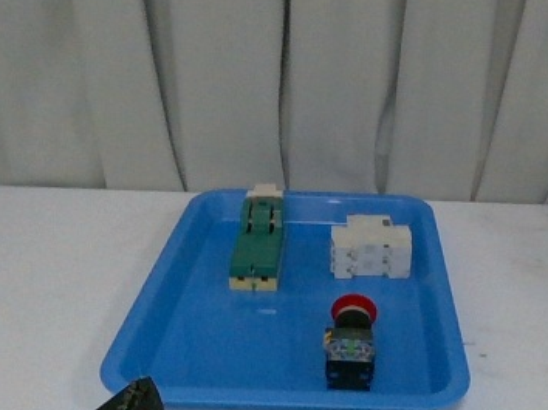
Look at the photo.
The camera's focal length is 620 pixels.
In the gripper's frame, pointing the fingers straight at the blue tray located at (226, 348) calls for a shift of 10 cm to the left and 25 cm down.
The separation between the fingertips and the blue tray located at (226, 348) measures 42 cm.
